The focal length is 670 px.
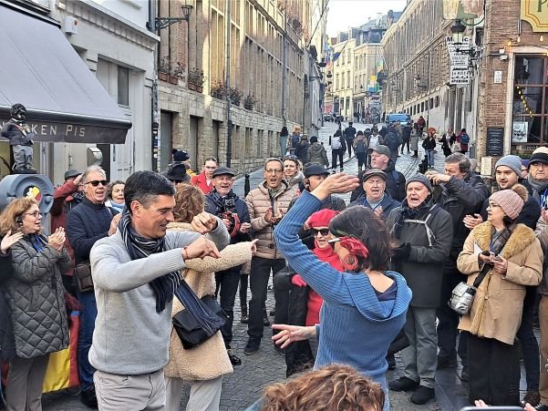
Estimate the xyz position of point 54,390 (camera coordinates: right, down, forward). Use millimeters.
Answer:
(-1814, 1529, 5455)

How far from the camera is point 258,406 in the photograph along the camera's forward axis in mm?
2192

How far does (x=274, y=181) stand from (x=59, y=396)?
10.6ft

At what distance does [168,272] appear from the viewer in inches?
119

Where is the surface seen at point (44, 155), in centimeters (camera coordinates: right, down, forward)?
(-403, -88, 1158)

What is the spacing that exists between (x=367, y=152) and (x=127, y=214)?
21.9 m

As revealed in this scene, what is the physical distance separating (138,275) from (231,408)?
9.22 feet

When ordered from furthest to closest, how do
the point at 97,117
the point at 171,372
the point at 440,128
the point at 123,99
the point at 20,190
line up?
the point at 440,128
the point at 123,99
the point at 97,117
the point at 20,190
the point at 171,372

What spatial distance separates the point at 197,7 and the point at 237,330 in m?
15.4

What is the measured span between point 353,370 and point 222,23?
79.3 ft

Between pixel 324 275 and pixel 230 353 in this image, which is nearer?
pixel 324 275

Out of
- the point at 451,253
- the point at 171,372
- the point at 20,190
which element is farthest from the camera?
the point at 451,253

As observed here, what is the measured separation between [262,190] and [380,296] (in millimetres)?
4561

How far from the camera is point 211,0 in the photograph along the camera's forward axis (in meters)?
23.3

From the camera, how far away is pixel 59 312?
4.98 m

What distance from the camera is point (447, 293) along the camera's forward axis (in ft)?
21.7

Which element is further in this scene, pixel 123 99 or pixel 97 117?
pixel 123 99

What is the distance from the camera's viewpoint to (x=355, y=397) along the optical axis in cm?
189

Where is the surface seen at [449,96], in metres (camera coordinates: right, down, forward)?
(9.67, -6.02, 37.50)

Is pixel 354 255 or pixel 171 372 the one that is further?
pixel 171 372

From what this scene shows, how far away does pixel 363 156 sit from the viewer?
82.3ft

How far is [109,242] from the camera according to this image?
134 inches

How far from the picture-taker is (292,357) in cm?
558
